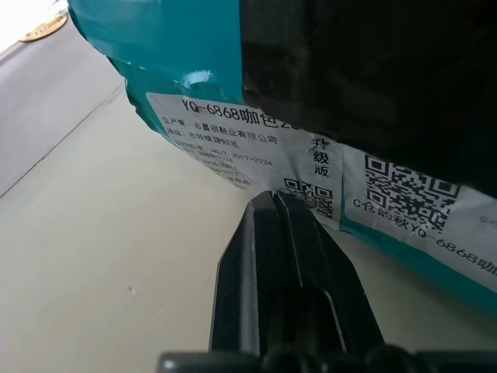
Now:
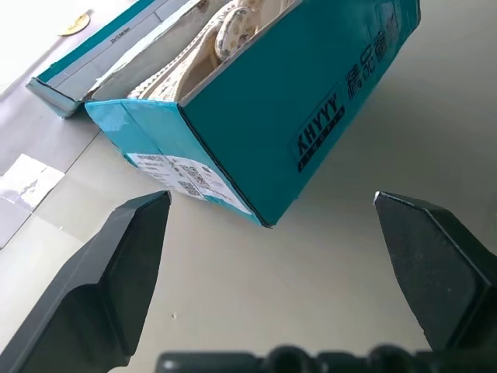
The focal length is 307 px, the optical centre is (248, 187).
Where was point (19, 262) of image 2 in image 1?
out of view
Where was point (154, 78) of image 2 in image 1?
out of view
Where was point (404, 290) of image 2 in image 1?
on the gripper
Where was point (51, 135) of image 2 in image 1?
out of view
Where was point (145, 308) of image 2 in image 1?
on the gripper
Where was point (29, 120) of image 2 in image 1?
out of view
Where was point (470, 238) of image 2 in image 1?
on the gripper
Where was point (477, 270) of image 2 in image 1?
on the gripper
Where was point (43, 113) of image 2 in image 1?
out of view
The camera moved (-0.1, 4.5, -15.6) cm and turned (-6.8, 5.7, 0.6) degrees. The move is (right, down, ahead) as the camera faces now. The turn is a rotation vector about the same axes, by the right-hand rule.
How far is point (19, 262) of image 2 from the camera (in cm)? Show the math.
In image 1: out of view, so can't triangulate
Depth by eye ≈ 24.4 cm
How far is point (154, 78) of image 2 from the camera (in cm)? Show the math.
In image 1: out of view, so can't triangulate
Depth by eye ≈ 17.6 cm
